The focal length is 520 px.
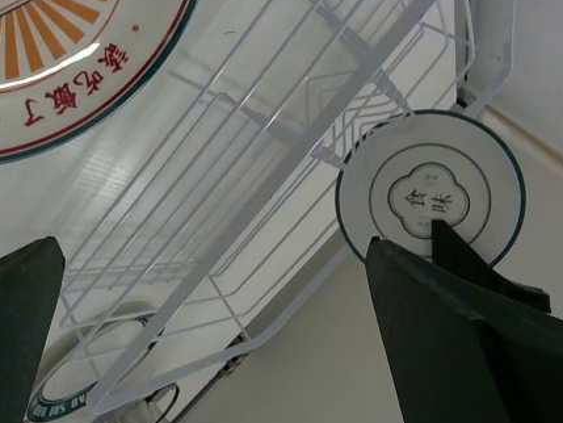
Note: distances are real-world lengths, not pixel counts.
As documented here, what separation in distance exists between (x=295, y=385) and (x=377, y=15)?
902 millimetres

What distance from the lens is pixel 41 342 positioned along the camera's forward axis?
0.428ft

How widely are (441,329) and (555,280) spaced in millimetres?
1121

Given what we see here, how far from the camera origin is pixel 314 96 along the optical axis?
517mm

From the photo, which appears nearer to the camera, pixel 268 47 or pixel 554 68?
pixel 268 47

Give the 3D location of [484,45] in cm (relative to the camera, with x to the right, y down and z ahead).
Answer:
(33.4, -27.4, 86.1)

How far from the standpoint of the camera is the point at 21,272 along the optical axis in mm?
117

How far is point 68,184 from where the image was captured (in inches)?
13.47

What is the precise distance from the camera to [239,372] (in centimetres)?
123.2

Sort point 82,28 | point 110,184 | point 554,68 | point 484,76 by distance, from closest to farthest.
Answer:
point 82,28 < point 110,184 < point 554,68 < point 484,76

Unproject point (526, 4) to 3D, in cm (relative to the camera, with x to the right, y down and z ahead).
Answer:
(31.9, -27.0, 68.1)

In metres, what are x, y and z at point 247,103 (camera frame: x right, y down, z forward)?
(-0.030, -0.093, 0.435)

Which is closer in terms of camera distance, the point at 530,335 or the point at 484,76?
the point at 530,335

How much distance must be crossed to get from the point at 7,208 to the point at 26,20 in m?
0.14

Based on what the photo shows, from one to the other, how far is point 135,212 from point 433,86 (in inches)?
21.40

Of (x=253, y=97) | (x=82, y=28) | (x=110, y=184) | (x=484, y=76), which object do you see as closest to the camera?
(x=82, y=28)

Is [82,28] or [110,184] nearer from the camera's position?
[82,28]

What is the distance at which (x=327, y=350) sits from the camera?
117.4 cm

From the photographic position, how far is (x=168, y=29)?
282 millimetres

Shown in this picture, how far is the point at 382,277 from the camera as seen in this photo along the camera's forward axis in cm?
13.7

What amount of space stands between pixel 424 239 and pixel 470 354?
11.83 inches

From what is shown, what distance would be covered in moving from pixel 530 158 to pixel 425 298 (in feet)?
3.73

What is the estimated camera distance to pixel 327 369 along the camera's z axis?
3.824 ft
